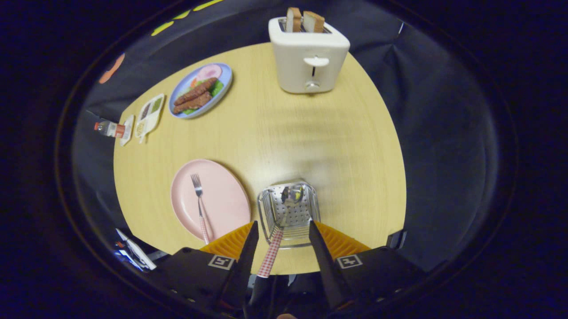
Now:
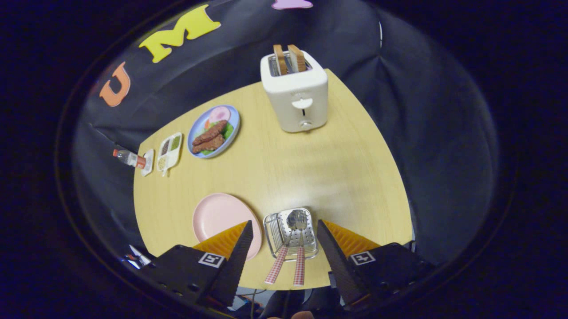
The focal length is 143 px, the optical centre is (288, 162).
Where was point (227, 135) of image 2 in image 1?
[215, 92]
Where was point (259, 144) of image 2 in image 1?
[253, 103]
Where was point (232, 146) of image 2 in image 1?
[219, 105]
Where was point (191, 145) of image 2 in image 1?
[172, 106]
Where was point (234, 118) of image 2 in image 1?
[226, 75]
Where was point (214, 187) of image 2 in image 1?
[195, 153]
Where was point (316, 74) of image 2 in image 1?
[335, 38]
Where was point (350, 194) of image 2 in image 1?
[351, 170]
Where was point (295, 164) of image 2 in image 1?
[293, 128]
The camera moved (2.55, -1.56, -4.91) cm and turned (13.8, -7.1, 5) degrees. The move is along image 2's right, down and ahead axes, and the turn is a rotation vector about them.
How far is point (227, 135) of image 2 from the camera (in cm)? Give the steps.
Same point in image 1: (215, 92)
Lens distortion: too large to triangulate
Estimated depth ≈ 39.8 cm
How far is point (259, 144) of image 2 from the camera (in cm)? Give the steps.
Same point in image 1: (253, 103)
Lens distortion: too large to triangulate
Estimated depth ≈ 37.9 cm
